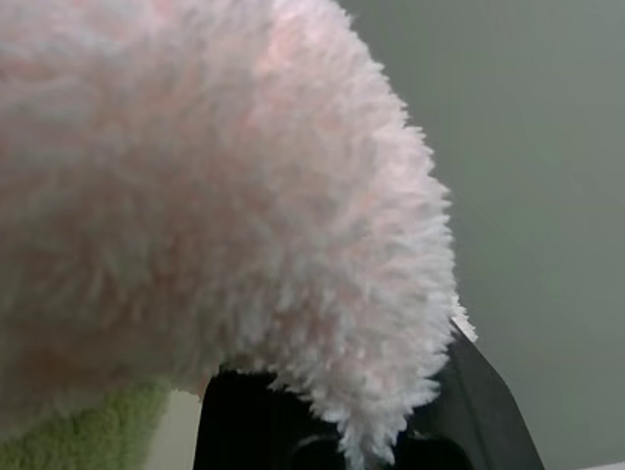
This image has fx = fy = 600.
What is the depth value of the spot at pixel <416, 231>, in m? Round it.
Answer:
0.06 m.
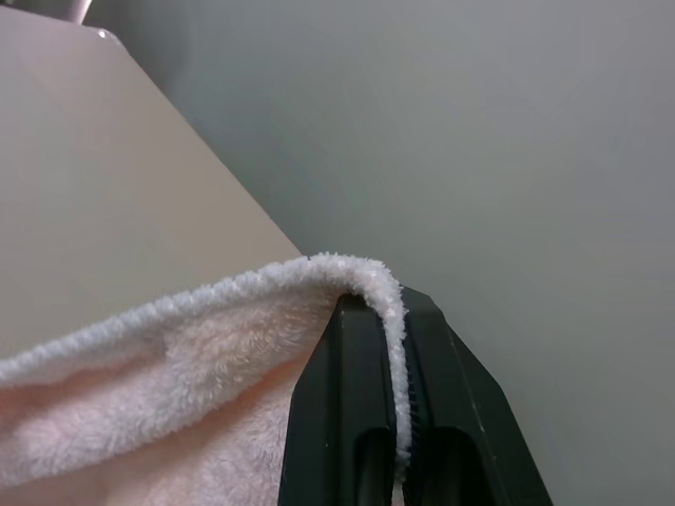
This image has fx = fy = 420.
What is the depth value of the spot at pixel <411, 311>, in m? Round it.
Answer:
0.08 m.
